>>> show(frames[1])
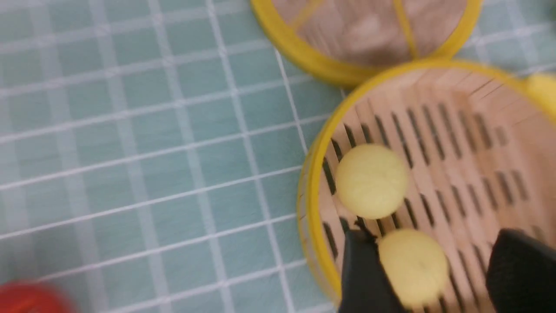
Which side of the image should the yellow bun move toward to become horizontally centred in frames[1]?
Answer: left
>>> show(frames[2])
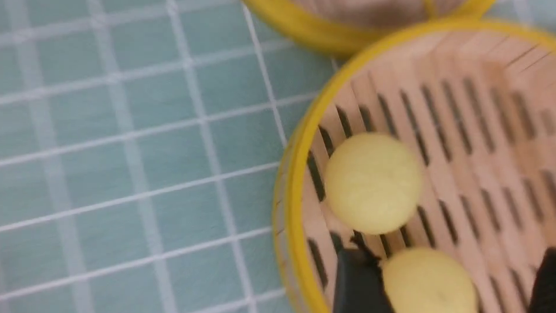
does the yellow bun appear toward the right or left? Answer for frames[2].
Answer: right
